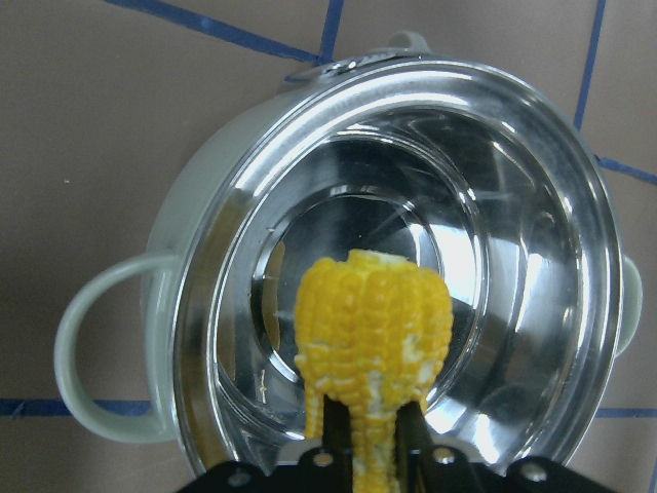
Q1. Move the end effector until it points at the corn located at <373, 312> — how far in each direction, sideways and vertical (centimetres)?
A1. 0.0 centimetres right, 3.9 centimetres up.

